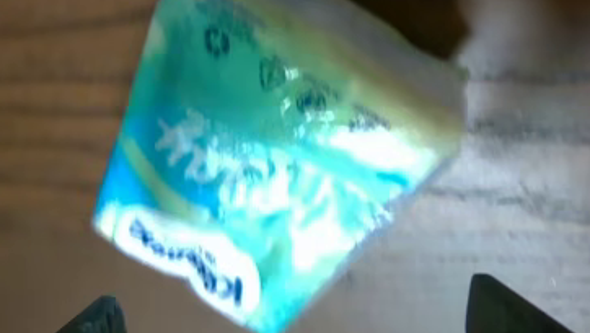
<question>the camera and the surface at (43, 157) less than 30 cm apart? True or false?</question>
<answer>True.</answer>
<question>Estimate the true distance between the surface at (336, 324) and the surface at (2, 234). Use cm.</question>
<answer>11.9 cm.</answer>
<question>Find the distance between the surface at (336, 324) and the camera. Use cm.</question>
<answer>15.8 cm.</answer>
